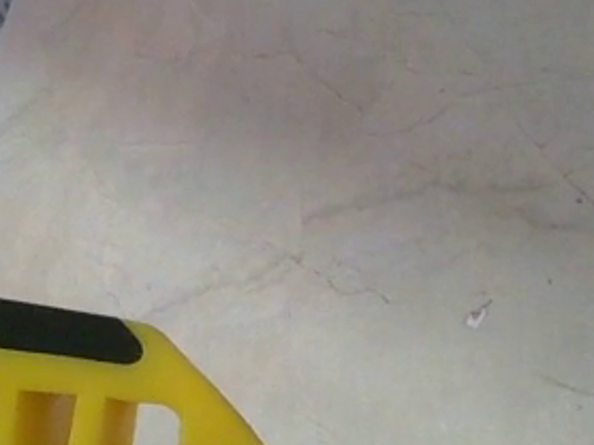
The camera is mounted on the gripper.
depth of the point at (x=30, y=274)
Roughly is fine. About 21 inches
depth of the point at (x=242, y=148)
Roughly is fine. About 16 inches
Quick check: how far is the point at (x=306, y=73) from the point at (x=30, y=274)? Roughly is fine. About 10 inches
i need the depth for the point at (x=306, y=73)
Roughly is fine. About 15 inches
What's the camera's distance to the point at (x=56, y=362)? Roughly is fine. About 4 inches
